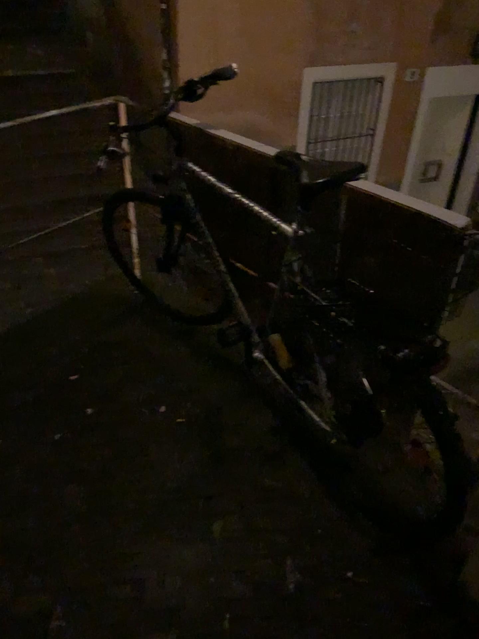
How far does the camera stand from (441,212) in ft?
4.43

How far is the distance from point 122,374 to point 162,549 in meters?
0.80

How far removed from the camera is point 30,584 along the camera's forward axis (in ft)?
4.68

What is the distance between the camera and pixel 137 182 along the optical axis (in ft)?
6.72

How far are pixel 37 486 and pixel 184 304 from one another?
3.38 feet

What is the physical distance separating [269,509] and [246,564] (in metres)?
0.19

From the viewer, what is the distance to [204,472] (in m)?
1.77

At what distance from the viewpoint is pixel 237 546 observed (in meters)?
1.54

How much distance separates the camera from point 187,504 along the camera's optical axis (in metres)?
1.66

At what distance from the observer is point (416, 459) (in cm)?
145

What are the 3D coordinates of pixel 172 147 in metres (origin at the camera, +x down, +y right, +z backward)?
(-0.56, -0.22, -1.78)

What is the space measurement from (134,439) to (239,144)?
1.10 m

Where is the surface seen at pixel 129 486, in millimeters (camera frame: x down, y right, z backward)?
(559, -349, -1705)

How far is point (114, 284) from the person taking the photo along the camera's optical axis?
8.95ft

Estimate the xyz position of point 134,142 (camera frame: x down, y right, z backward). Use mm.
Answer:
(-616, -375, -1920)

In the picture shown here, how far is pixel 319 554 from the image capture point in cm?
153
